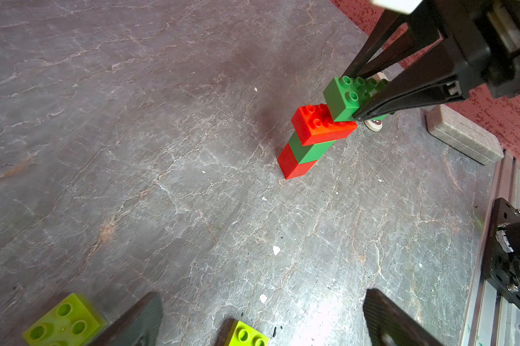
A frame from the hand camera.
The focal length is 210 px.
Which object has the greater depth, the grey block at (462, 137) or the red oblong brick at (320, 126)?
The grey block.

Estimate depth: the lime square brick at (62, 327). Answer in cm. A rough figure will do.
Roughly 14 centimeters from the viewpoint.

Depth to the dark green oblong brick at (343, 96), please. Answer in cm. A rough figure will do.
I'd estimate 18 centimeters.

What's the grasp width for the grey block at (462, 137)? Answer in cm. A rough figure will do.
Just about 7 centimeters.

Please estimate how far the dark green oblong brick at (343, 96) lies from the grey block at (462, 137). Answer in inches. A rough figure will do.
The distance is about 17 inches.

